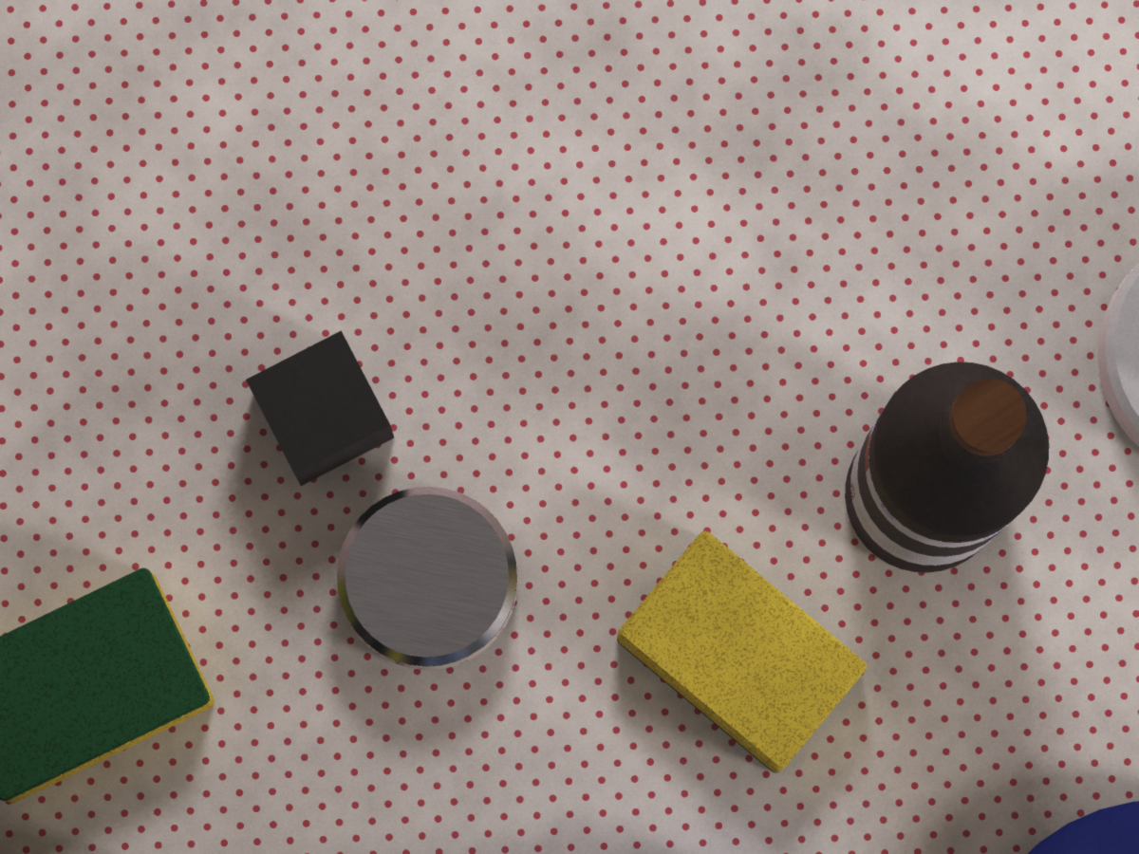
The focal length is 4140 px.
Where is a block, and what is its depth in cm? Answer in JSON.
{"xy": [321, 408], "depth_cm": 194.1}
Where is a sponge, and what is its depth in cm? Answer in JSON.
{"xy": [92, 683], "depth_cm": 194.0}
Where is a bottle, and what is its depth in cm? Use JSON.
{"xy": [946, 467], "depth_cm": 175.6}
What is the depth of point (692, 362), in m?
1.996
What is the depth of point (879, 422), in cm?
180.4
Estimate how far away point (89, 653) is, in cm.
194.2
